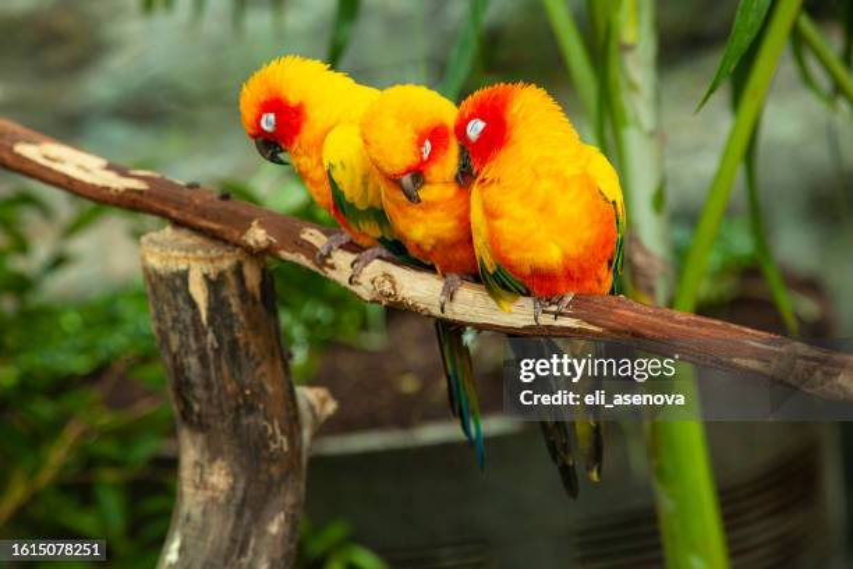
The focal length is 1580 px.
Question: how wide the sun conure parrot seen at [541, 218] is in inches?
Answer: 3.9 inches

